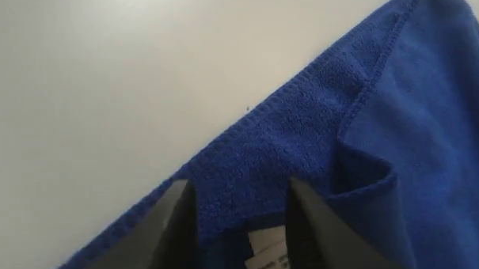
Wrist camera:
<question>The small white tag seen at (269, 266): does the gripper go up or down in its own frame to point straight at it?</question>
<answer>It's down in the gripper's frame.</answer>
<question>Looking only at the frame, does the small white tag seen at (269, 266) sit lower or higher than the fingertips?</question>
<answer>The small white tag seen at (269, 266) is lower in the frame.</answer>
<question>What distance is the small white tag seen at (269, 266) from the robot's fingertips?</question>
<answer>The gap is 0.034 metres.</answer>
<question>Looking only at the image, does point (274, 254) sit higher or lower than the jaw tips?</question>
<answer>In the image, point (274, 254) appears lower than the jaw tips.</answer>
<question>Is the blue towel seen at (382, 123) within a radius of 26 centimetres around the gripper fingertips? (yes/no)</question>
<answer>Yes</answer>
